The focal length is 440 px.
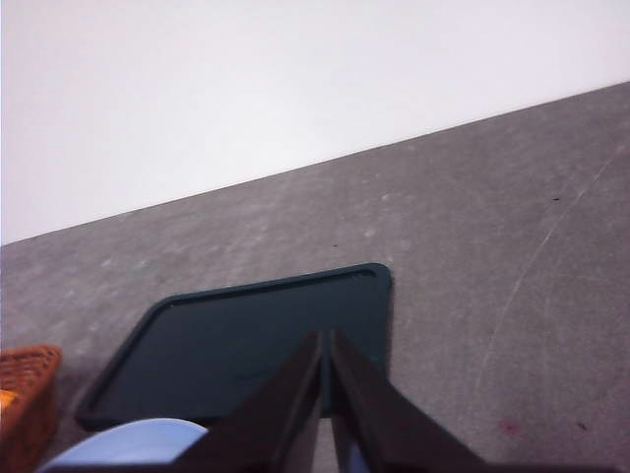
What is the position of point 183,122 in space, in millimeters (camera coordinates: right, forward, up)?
(-240, 766, 193)

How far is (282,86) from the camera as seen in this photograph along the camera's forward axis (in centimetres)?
71.4

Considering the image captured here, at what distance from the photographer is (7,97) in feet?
2.562

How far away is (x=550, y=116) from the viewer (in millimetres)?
620

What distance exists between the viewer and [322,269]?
46.1 centimetres

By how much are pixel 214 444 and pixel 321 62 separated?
2.258 feet

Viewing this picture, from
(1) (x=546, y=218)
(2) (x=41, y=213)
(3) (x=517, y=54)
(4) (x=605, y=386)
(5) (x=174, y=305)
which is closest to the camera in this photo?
(4) (x=605, y=386)

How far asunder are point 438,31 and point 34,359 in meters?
0.632

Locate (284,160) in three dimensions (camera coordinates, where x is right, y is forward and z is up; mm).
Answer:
(-67, 775, 131)

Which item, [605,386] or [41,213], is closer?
[605,386]

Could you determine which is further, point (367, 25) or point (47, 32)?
point (47, 32)

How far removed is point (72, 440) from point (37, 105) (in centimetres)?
64.8

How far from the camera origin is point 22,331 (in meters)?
0.561

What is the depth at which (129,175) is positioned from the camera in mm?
830

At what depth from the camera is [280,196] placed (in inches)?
26.83

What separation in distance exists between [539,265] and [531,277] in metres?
0.016

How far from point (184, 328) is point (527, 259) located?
0.322 metres

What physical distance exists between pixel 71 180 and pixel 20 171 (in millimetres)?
103

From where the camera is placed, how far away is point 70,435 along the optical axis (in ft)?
1.207

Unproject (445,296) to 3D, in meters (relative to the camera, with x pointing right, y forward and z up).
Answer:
(0.101, 0.369, -0.050)

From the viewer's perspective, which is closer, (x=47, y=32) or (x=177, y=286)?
(x=177, y=286)

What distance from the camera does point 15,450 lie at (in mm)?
319

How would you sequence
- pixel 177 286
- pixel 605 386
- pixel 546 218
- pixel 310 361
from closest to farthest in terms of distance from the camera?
pixel 310 361 → pixel 605 386 → pixel 546 218 → pixel 177 286
